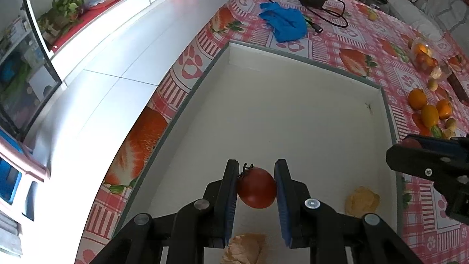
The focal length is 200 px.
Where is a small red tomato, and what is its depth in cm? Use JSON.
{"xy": [256, 187], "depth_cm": 10.5}
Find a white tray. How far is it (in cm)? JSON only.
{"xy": [293, 102], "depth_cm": 22.8}
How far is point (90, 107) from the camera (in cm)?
83.3
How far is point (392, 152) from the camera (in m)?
0.114
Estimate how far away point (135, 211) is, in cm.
11.7
